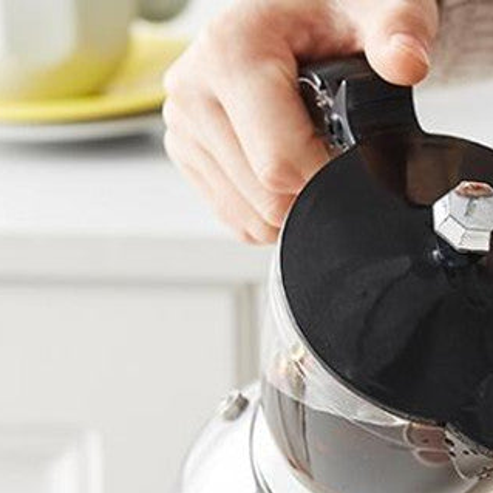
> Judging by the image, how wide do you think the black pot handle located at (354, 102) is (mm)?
29 millimetres
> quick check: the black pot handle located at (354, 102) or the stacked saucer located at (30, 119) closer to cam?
The black pot handle
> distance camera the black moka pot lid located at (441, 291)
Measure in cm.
103.0 centimetres
